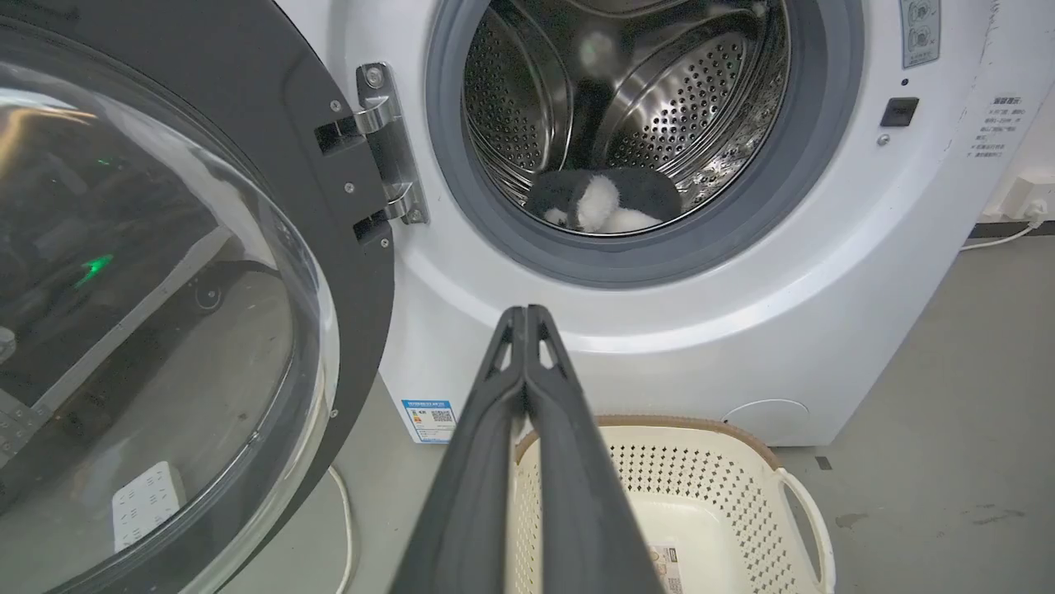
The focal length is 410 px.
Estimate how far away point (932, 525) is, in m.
0.53
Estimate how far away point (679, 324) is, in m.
0.48
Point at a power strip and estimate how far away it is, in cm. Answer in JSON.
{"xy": [148, 500], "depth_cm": 30.8}
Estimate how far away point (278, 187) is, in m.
0.29
